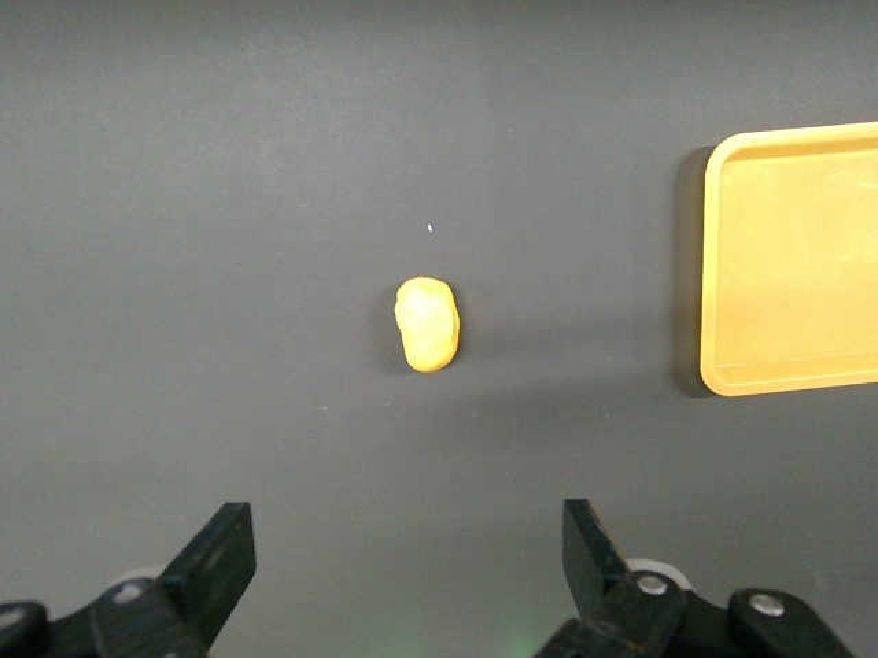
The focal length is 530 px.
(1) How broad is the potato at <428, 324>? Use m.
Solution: 0.060 m.
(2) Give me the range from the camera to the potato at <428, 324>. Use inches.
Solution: 19.8 in.
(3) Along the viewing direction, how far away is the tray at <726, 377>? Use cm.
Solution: 58.0 cm.
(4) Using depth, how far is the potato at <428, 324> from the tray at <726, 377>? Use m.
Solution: 0.338 m.
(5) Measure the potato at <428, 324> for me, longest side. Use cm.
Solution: 9.2 cm.
